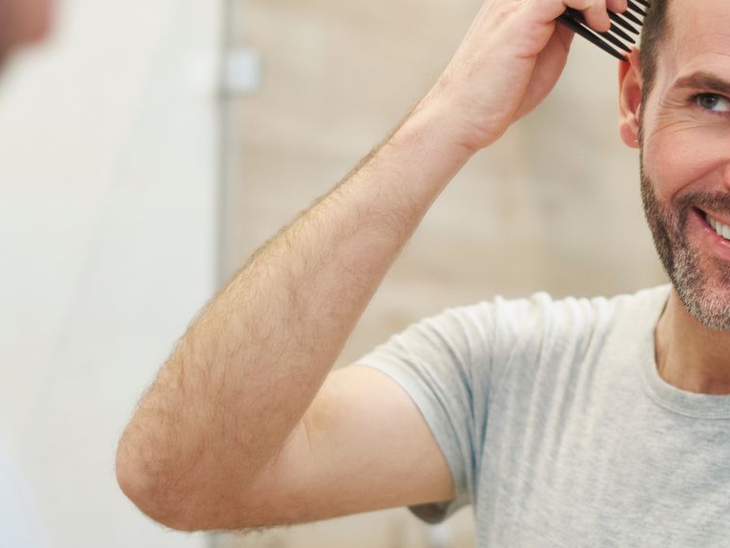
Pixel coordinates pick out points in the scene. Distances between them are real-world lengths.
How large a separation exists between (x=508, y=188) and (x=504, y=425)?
0.75 m

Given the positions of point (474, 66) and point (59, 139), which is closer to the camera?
point (474, 66)

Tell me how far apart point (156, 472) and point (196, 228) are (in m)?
0.86

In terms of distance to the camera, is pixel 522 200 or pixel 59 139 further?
pixel 522 200

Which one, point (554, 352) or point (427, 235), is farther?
point (427, 235)

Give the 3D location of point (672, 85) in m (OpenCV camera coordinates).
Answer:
(0.22, -0.13, 1.04)

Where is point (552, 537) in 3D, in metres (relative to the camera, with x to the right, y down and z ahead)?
(0.13, 0.19, 1.05)

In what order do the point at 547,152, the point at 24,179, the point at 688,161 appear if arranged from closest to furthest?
the point at 688,161, the point at 24,179, the point at 547,152

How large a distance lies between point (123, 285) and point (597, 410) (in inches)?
30.5

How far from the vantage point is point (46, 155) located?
148cm

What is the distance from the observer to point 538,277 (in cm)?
183

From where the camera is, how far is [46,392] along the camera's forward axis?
5.00ft

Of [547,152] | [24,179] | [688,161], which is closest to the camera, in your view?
[688,161]

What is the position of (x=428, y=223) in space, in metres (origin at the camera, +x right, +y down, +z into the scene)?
(0.08, -0.06, 1.85)

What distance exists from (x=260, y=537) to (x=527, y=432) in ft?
2.76

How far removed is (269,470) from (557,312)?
10.9 inches

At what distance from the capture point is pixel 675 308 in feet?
3.62

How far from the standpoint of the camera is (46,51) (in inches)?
56.8

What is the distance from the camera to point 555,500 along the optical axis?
1.06 m

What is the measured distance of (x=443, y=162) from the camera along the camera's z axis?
3.41 ft

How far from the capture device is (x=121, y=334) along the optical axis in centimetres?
171

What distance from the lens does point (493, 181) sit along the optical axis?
1846mm

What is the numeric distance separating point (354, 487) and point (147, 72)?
31.2 inches
